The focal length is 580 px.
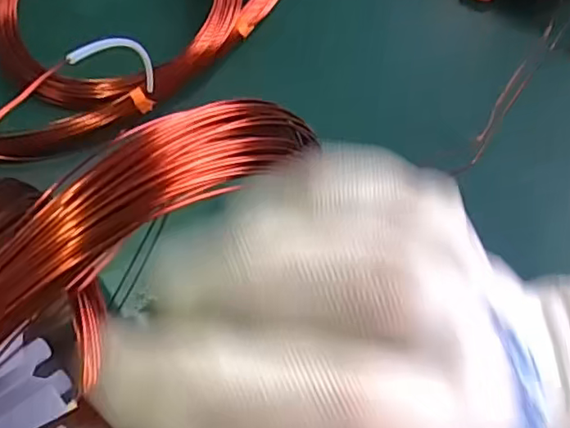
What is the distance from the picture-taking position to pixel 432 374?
0.10m

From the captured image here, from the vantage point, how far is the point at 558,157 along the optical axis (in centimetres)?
36.9

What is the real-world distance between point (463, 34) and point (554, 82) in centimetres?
6.6

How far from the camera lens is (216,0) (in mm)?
347

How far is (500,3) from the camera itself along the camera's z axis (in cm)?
35.7

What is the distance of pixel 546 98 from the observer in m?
0.37

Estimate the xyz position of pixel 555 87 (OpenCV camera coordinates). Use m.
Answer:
(0.170, -0.080, 0.365)

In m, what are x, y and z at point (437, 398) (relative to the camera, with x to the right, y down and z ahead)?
(0.027, 0.032, 0.101)

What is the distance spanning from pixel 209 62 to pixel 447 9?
15.2 centimetres

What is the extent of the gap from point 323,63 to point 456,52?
81 millimetres

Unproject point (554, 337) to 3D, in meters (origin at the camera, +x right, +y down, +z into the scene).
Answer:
(0.077, 0.035, 0.166)

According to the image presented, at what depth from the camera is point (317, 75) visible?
0.36 meters

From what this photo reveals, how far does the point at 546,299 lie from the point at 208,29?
0.804 feet

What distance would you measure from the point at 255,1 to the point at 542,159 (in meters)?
0.21

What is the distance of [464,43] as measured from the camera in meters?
0.35

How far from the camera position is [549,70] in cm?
36.4

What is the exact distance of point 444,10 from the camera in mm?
364
